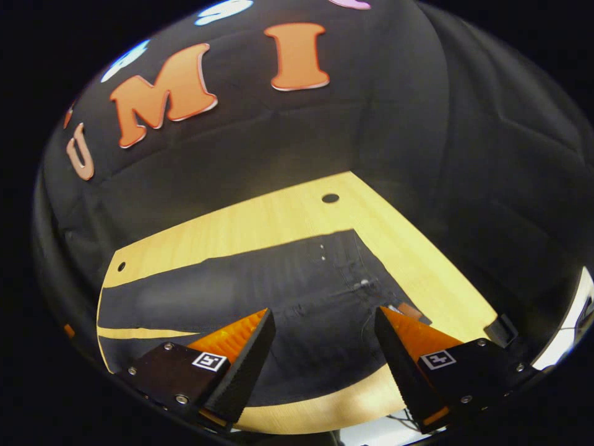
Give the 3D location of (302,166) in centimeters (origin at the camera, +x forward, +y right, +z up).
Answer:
(61.9, 1.4, 20.7)

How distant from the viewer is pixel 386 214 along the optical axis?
0.50m

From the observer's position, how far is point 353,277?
1.140ft

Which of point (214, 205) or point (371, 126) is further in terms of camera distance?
point (214, 205)

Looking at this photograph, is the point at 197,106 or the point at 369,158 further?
the point at 369,158

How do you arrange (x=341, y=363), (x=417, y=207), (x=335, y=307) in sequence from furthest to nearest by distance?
(x=417, y=207) → (x=335, y=307) → (x=341, y=363)

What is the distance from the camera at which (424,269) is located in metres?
0.34

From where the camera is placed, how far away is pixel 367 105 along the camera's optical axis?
19.06 inches

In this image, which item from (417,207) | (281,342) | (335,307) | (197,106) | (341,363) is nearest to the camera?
(341,363)

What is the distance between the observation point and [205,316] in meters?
0.33

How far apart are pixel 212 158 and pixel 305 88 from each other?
339 millimetres

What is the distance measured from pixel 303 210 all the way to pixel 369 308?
0.37m

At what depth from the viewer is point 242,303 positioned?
1.115ft

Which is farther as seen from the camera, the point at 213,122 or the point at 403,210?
the point at 403,210

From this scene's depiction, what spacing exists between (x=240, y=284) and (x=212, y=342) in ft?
1.00

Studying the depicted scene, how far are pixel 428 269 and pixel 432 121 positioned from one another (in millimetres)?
593

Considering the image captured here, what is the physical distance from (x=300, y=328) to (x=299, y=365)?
0.07 m

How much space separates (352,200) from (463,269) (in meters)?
0.68

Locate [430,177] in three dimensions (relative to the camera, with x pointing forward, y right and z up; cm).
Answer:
(64.4, 52.4, 21.3)

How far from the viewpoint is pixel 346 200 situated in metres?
0.58

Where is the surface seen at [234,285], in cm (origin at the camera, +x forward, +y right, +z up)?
(37.7, -13.2, -14.2)

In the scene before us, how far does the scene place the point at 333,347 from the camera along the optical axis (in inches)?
9.52

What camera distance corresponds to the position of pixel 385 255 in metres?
0.40
